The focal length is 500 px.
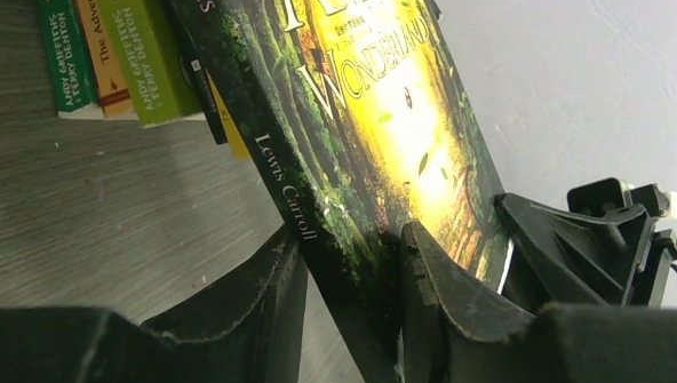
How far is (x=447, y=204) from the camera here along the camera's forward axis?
188 mm

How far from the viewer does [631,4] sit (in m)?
0.499

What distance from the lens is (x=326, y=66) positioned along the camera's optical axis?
0.435ft

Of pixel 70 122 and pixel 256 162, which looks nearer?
pixel 256 162

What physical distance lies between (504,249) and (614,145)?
0.387 meters

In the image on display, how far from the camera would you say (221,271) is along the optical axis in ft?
0.978

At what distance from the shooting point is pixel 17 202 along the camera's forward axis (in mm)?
197

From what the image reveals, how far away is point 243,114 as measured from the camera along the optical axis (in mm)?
109

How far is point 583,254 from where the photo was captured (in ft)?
0.836

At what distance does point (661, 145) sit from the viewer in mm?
521

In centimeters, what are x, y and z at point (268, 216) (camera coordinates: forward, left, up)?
(35.0, 4.9, -1.7)

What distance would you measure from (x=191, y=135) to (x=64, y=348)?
27.0cm

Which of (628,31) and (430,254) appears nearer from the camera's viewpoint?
(430,254)

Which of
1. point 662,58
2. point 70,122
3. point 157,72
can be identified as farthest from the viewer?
point 662,58

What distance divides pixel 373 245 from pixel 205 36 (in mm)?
67

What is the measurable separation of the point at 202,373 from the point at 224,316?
0.028 metres

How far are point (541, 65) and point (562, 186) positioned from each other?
14.4 centimetres

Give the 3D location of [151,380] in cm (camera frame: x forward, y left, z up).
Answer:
(4.6, 1.7, -1.7)

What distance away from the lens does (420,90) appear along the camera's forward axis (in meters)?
0.191

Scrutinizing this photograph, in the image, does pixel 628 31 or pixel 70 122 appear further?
pixel 628 31

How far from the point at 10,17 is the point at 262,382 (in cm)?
20.3

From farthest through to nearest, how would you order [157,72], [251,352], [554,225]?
[554,225] → [157,72] → [251,352]

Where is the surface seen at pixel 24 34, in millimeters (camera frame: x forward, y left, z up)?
(209, 132, 66)
